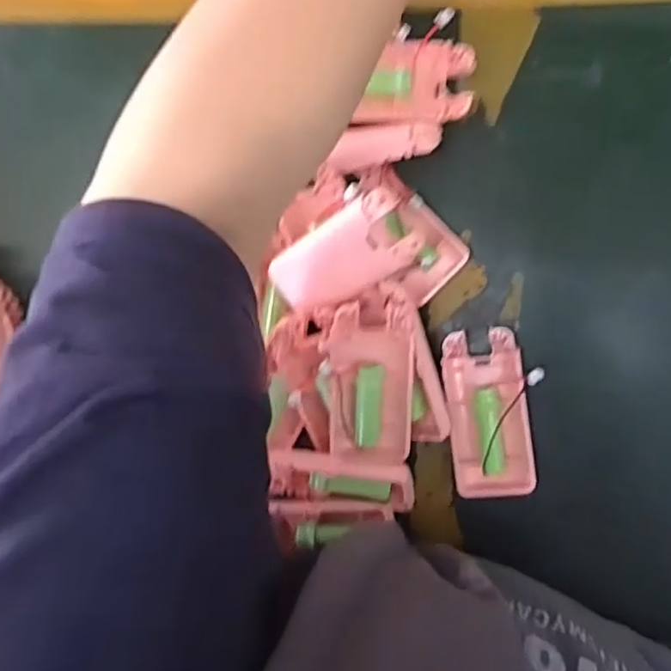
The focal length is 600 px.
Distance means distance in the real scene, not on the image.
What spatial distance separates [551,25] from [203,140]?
242mm

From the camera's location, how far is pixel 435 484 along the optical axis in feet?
1.23

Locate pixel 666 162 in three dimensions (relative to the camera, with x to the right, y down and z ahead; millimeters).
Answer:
(199, -104, 329)

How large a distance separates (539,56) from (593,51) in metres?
0.03

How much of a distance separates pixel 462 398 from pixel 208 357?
0.610ft

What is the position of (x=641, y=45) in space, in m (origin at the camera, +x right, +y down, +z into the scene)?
(0.179, -0.170, 0.316)

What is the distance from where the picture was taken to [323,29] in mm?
231

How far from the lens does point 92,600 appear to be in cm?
17.4

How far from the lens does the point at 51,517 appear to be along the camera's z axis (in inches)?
6.83

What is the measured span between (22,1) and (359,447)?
1.272ft

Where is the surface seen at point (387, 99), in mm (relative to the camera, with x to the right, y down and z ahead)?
(33, -142, 344)

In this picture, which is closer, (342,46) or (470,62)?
(342,46)

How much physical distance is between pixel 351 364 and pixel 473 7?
227 mm

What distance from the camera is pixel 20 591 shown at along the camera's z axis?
0.545 ft

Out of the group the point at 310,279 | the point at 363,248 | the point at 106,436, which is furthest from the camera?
the point at 310,279

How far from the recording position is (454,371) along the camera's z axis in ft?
1.18

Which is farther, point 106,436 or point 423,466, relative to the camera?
point 423,466

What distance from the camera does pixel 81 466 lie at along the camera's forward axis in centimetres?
17.8

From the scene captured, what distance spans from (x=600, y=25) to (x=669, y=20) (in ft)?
0.12

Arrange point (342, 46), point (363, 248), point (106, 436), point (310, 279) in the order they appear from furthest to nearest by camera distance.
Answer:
point (310, 279), point (363, 248), point (342, 46), point (106, 436)

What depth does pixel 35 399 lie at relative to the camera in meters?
0.19

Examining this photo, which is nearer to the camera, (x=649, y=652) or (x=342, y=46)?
(x=342, y=46)

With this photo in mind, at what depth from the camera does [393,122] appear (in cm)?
34.2
